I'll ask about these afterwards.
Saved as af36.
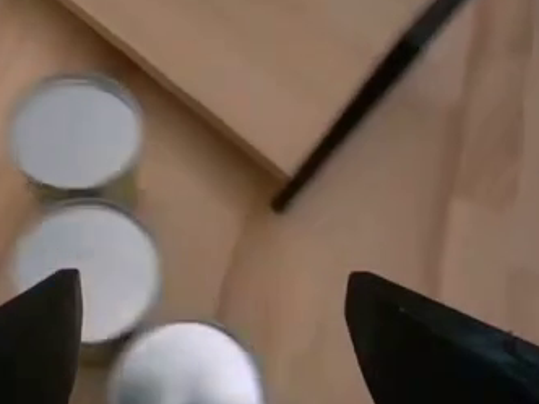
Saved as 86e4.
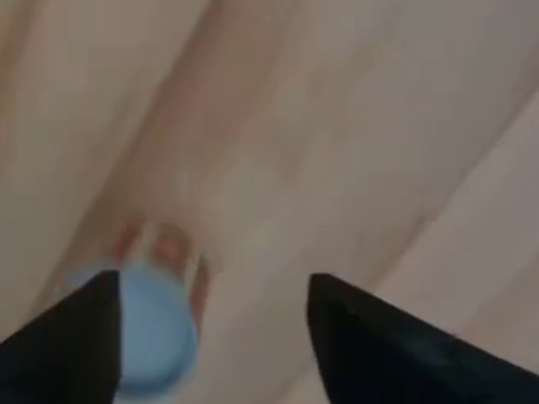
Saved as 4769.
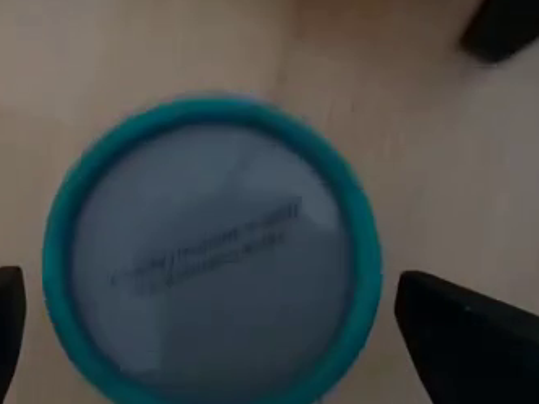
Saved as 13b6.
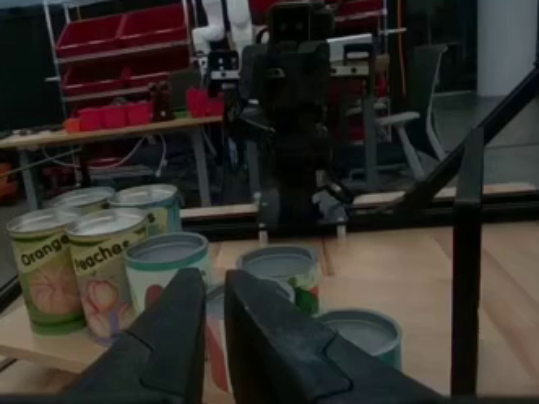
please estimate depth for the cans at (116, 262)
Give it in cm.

40.6 cm.

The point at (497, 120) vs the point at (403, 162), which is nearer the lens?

The point at (497, 120).

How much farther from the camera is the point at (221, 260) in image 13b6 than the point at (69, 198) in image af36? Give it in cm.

47.4 cm.

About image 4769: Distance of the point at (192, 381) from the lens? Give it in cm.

9.6 cm.

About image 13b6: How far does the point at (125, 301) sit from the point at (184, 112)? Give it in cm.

305.3 cm.

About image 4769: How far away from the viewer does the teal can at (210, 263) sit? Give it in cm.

9.9 cm.

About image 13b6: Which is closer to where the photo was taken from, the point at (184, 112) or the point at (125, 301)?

The point at (125, 301).

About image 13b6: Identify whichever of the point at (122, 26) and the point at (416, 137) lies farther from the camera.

The point at (122, 26).

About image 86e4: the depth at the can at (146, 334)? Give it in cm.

20.9 cm.

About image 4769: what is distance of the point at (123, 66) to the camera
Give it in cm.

13.8 cm.

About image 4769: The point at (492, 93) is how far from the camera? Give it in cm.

15.1 cm.

